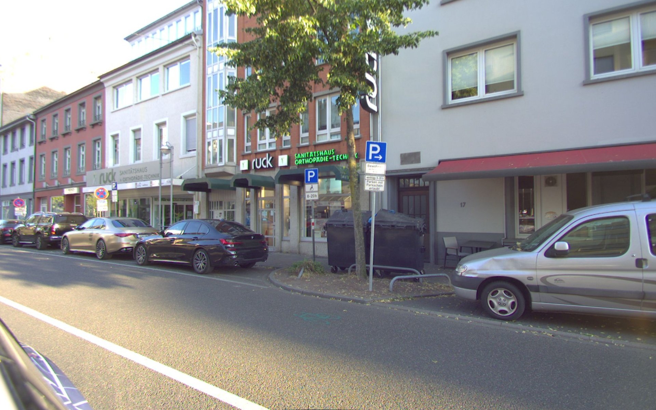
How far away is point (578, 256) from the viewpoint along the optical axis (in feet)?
14.8

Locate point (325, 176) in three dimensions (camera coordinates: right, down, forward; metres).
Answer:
(0.07, -0.95, 12.34)

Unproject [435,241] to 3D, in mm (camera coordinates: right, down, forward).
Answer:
(3303, 1073, 10029)

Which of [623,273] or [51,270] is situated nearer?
[623,273]

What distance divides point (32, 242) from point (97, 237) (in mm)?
8051

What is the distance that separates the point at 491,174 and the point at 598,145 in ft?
8.93

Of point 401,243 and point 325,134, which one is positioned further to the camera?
point 325,134

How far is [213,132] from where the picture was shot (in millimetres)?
15082

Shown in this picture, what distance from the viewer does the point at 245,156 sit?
14.5 metres

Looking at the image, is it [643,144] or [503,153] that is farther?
[503,153]

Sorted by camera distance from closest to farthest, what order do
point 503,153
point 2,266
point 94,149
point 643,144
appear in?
point 643,144, point 503,153, point 2,266, point 94,149

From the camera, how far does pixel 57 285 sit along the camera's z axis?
7.18 metres

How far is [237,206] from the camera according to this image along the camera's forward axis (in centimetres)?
1460

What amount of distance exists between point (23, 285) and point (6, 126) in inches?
1309

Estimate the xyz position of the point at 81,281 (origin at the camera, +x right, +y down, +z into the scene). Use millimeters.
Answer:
(-5453, 1699, 7711)

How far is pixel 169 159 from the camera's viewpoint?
17.6 m

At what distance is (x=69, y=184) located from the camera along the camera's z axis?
77.8 feet

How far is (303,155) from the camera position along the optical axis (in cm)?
1254

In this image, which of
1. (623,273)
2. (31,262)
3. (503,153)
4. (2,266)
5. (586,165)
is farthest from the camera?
(31,262)

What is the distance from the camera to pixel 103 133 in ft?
71.2

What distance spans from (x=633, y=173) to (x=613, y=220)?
462 cm

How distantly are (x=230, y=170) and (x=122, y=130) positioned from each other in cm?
1027

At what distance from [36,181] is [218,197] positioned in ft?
73.3
